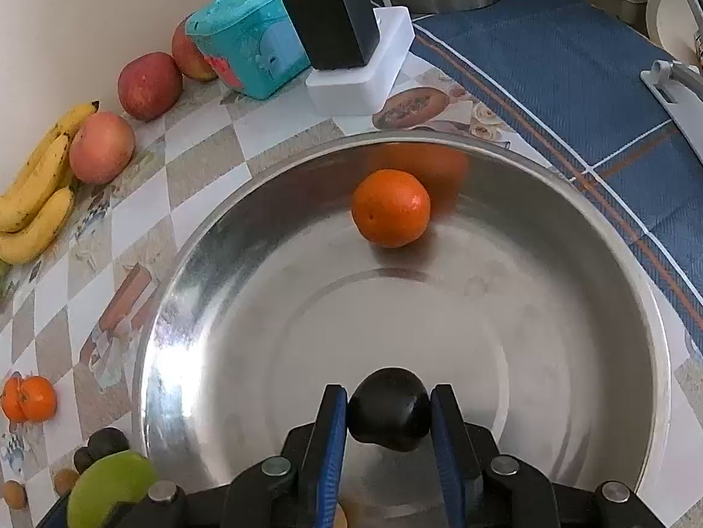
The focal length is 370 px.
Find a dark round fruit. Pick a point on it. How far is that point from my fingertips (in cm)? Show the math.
Where the fingertips would meet: at (387, 403), depth ≈ 12.9 cm
Dark round fruit: at (391, 418), depth ≈ 11.4 cm
Forward = object depth − fingertip depth = 11.4 − 12.9 = -1.5 cm
Right of the fingertips ≈ 0.1 cm
Down from the fingertips ≈ 0.1 cm
Total distance = √(forward² + right² + down²) = √((-1.5)² + 0.1² + 0.1²) = 1.5 cm
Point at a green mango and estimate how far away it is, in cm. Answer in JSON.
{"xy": [105, 494], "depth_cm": 9.3}
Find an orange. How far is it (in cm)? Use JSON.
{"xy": [391, 206], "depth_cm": 15.9}
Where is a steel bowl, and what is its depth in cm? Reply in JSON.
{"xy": [191, 271], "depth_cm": 17.6}
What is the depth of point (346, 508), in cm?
14.6
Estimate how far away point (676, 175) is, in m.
0.166
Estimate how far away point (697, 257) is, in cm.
14.7
